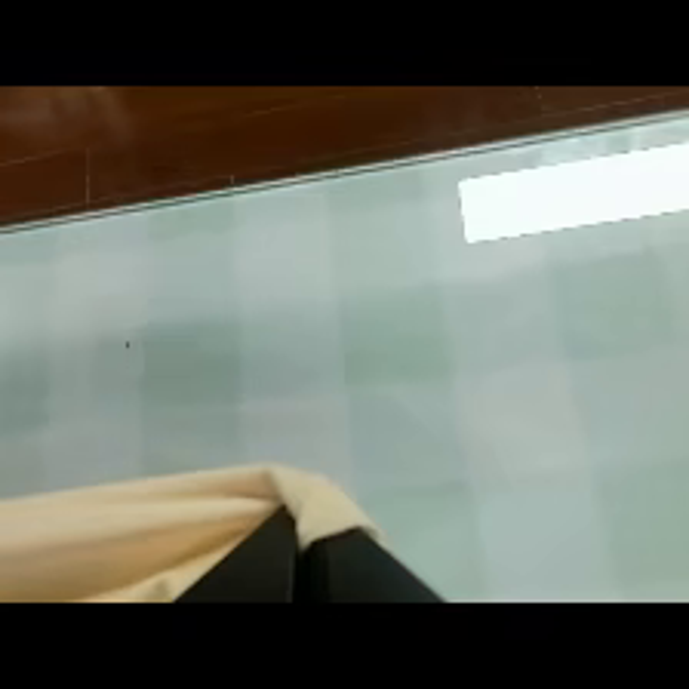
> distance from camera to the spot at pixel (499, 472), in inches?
about 9.6 in
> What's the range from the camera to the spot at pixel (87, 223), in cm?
about 31.5 cm
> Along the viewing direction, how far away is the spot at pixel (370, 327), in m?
about 0.275 m
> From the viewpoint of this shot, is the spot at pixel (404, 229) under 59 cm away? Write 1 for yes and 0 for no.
1
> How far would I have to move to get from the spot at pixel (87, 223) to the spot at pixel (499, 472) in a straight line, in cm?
about 20.6 cm
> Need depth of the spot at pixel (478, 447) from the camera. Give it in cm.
about 24.9 cm
